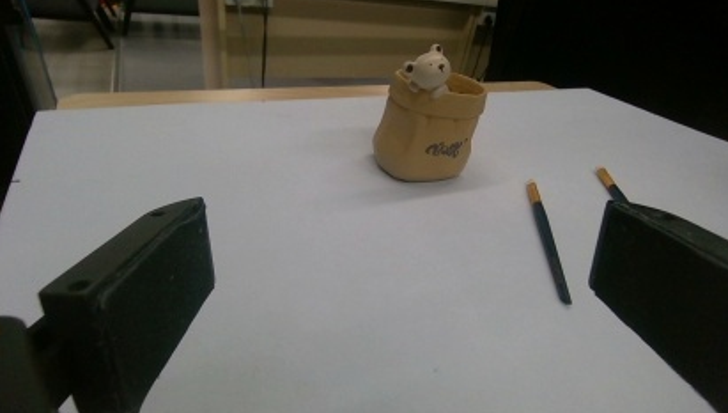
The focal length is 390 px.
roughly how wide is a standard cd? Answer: a standard cd is about 12 centimetres across.
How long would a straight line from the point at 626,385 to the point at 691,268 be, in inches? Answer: Approximately 6.2 inches.
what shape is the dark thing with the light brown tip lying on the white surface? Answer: long, thin and straight
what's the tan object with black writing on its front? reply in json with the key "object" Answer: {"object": "sack-shaped pot"}
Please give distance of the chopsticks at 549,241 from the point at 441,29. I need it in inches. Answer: Approximately 69.8 inches.
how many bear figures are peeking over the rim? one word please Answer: one
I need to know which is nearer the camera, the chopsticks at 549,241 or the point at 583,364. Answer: The point at 583,364.
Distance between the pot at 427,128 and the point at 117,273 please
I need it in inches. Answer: Approximately 10.2 inches.
